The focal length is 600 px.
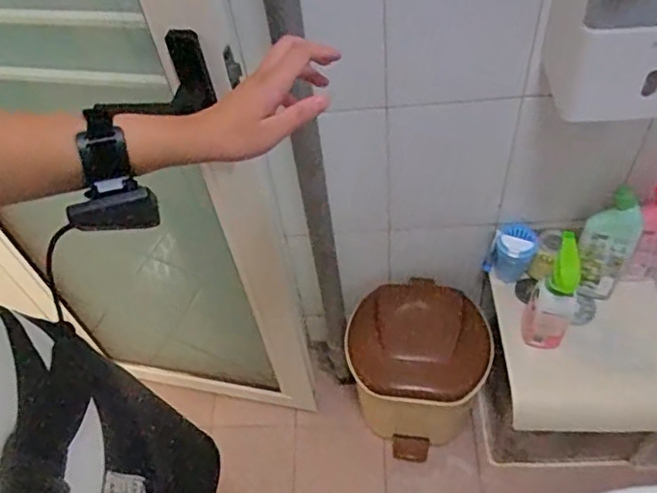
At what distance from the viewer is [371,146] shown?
1.01 metres

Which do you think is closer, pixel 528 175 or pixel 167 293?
pixel 528 175

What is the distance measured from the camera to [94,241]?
1641mm

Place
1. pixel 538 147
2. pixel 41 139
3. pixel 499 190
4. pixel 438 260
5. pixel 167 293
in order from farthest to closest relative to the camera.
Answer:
pixel 167 293 → pixel 438 260 → pixel 499 190 → pixel 538 147 → pixel 41 139

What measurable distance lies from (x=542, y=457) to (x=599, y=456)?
11.1cm

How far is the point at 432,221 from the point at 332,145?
262mm

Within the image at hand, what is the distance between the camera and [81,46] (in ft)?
2.16

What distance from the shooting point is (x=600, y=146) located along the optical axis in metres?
0.94

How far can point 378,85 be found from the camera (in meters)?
0.90

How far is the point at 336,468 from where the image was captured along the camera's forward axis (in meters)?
1.32

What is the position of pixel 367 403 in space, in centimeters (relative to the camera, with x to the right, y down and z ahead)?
(8.7, 35.1, 134.7)

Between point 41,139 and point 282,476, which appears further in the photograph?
point 282,476

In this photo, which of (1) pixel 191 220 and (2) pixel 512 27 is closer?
(2) pixel 512 27

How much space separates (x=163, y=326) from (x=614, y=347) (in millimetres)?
1051

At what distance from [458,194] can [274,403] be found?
25.17 inches

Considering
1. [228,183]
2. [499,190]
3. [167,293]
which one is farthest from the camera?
[167,293]

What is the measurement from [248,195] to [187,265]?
86.5 centimetres

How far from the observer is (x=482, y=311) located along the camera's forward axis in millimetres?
1193

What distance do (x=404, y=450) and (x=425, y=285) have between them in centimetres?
36.8

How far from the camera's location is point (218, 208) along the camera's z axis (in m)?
0.83

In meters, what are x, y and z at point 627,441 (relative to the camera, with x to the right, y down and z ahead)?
(0.598, 0.390, 1.236)

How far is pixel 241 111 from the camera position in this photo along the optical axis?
49.3 cm

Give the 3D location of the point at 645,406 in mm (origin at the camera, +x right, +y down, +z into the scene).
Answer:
(535, 270, 1044)
